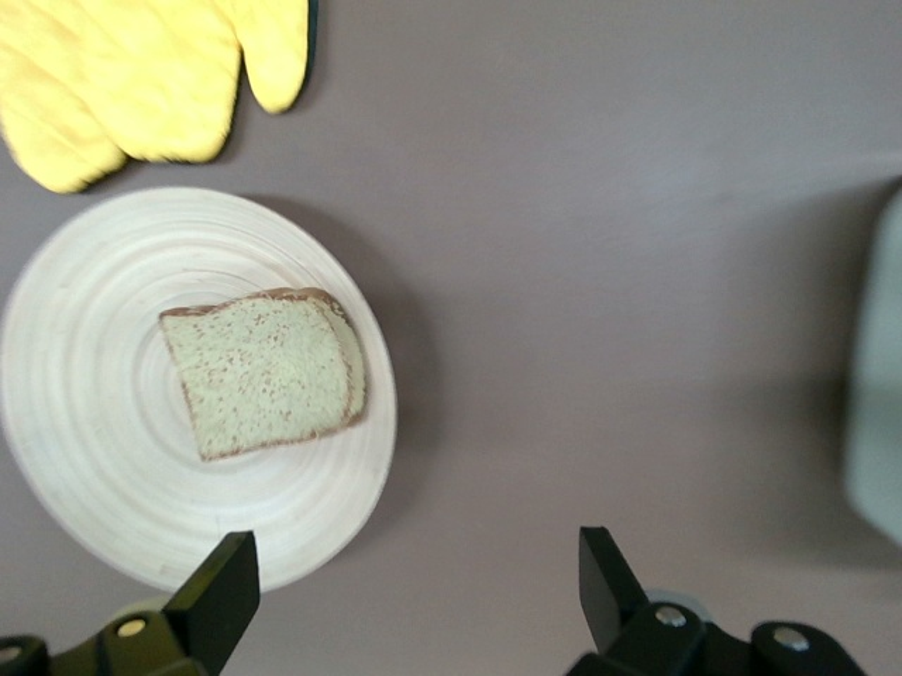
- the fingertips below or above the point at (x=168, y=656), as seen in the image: above
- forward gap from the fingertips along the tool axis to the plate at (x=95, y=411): 26 centimeters
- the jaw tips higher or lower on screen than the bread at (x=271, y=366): lower
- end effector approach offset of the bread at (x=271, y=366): 23 centimeters
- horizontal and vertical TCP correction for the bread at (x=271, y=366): 12 centimeters left, then 1 centimeter up
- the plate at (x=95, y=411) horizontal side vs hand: left
